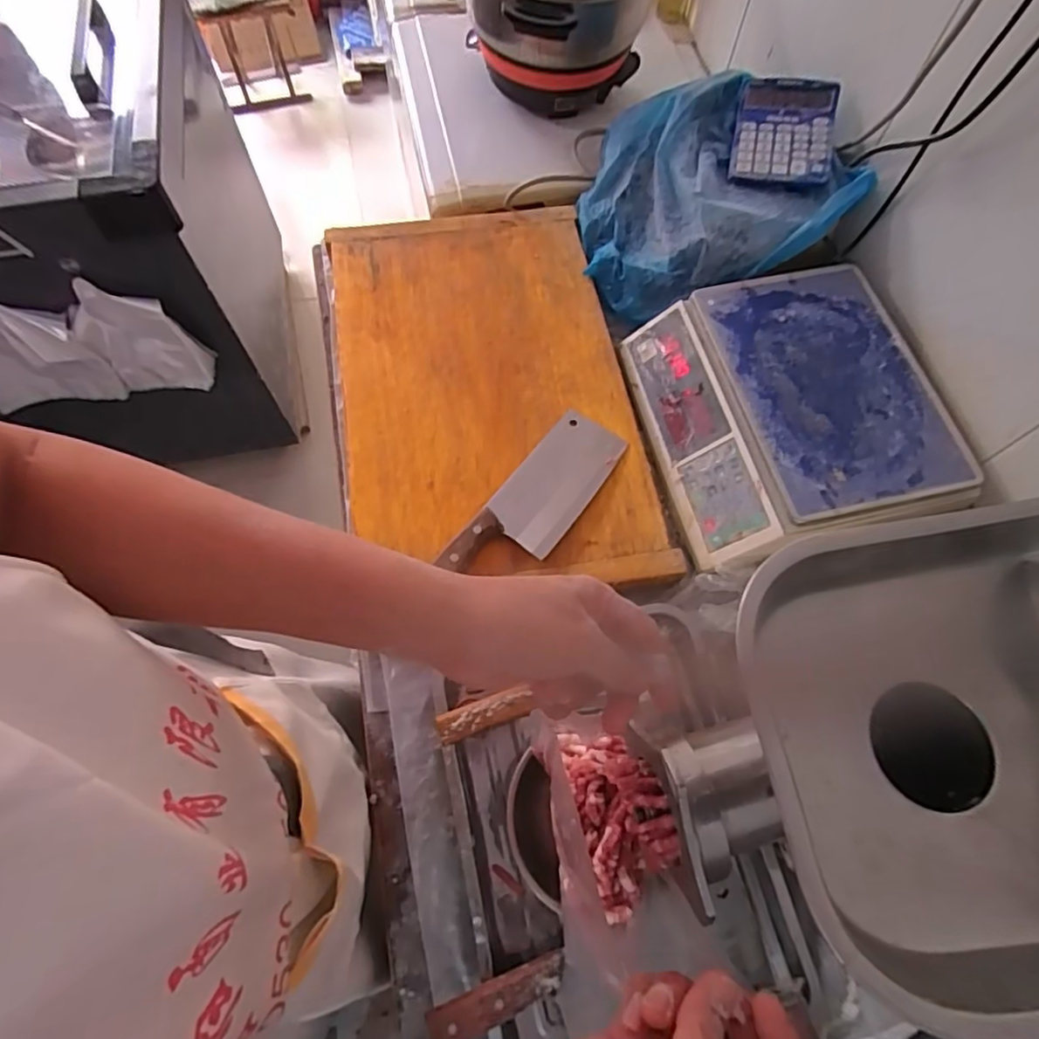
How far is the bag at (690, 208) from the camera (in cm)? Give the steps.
Edges: (593, 286), (874, 170)
Physical span ≈ 40.7 cm
Span in pixels = √((874 - 593)² + (286 - 170)²) = 304 px
Focal length ≈ 600 px
Distance = focal length × physical span / span in pixels = 600 × 40.7 / 304 = 80.3 cm
